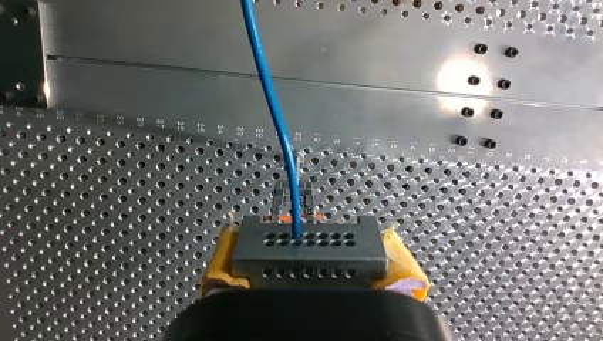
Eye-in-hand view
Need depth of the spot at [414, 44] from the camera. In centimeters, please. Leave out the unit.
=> 41.2
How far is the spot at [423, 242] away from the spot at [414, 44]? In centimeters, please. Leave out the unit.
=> 21.1
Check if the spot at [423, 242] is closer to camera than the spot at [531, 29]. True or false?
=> False.
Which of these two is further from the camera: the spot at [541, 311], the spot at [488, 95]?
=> spot at [541, 311]
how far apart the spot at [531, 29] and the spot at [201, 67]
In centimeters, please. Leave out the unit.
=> 31.8
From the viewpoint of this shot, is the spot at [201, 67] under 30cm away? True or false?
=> False.
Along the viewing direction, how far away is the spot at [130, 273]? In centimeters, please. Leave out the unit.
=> 48.4
